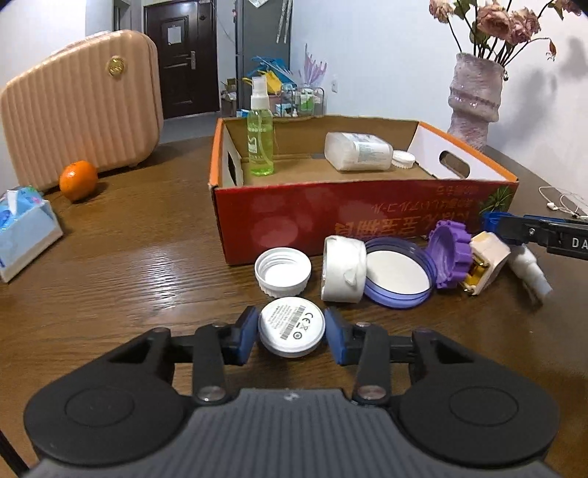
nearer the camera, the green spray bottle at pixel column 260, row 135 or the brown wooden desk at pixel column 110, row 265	brown wooden desk
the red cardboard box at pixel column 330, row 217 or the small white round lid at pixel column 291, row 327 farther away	red cardboard box
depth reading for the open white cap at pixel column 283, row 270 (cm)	19.7
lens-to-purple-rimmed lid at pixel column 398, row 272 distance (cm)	20.4
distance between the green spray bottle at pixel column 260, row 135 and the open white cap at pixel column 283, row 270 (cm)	19.6
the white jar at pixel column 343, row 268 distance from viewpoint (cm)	16.3
